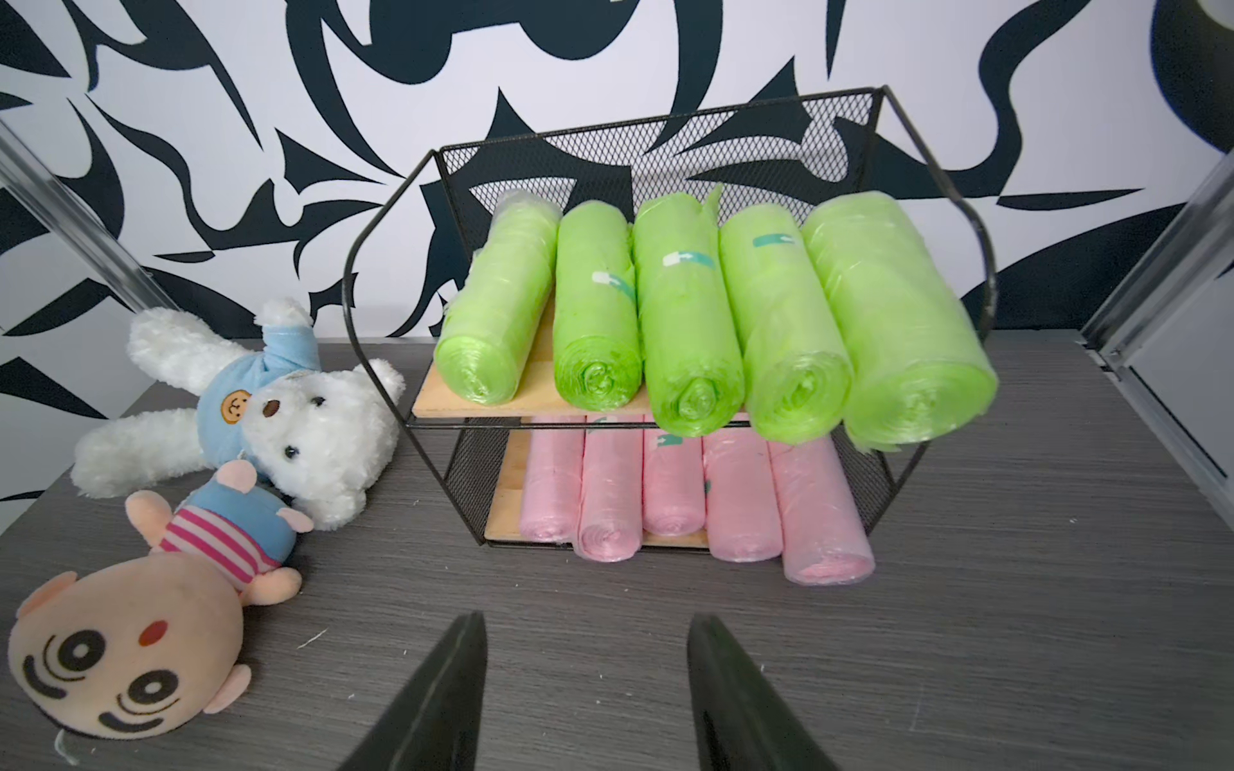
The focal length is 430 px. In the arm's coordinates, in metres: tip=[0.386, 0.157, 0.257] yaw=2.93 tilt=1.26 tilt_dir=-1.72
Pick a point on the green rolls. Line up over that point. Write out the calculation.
Green rolls: at (695, 320)
Going straight down, the gripper lands: below the image
Gap right in the image ≈ 0.039 m
Gap up in the image ≈ 0.126 m
Image right, in the arm's axes = (cos(yaw), sin(yaw)) = (cos(2.93), sin(2.93)) = (-0.978, 0.210)
Image up, in the arm's axes = (-sin(yaw), cos(yaw)) = (-0.210, -0.978)
Move = gap right · image right + gap up · image up = 0.039 · (-0.978, 0.210) + 0.126 · (-0.210, -0.978) = (-0.065, -0.115) m
Target = tip + move = (0.386, 0.157) + (-0.065, -0.115) = (0.321, 0.042) m
Distance to move = √((-0.065)² + (-0.115)²) = 0.132 m
Lined up to begin with (within 0.02 m)? 0.132 ≥ 0.02, so no
